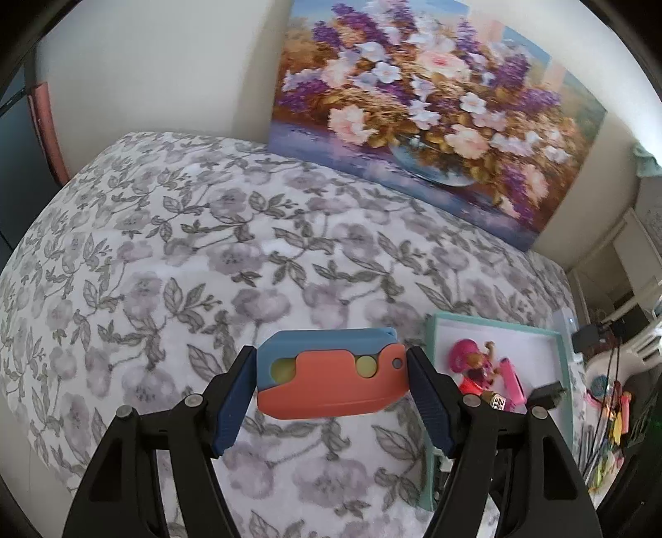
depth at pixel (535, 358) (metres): 0.300
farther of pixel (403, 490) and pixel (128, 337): pixel (128, 337)
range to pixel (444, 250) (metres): 0.380
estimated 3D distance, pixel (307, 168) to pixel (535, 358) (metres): 0.518
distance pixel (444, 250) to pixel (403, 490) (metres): 0.345
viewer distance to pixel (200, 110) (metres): 0.450
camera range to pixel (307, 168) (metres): 0.432
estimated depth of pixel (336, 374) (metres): 0.101
